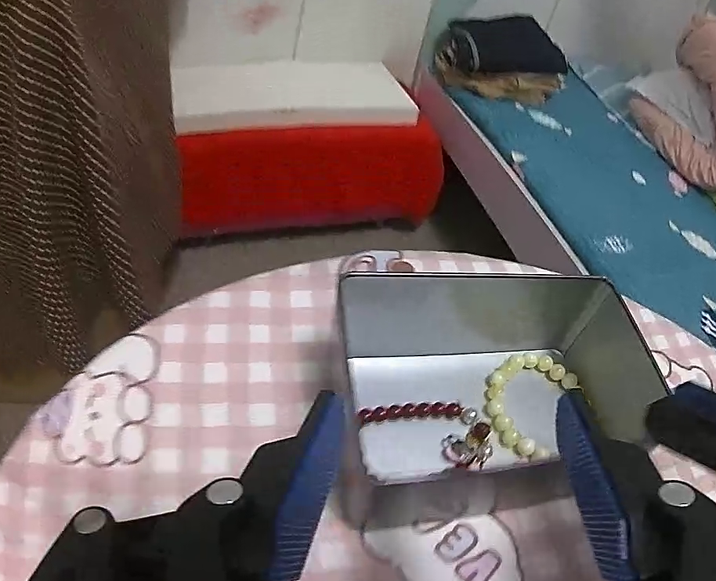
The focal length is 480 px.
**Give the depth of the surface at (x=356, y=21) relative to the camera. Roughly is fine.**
125 centimeters

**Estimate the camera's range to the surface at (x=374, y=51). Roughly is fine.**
133 centimeters

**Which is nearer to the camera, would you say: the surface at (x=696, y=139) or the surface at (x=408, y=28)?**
The surface at (x=696, y=139)

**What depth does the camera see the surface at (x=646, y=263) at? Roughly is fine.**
83 centimeters

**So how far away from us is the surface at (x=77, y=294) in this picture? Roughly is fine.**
63 centimeters

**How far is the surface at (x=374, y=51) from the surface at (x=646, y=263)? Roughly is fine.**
99 centimeters

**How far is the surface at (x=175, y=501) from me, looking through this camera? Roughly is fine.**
20 centimeters

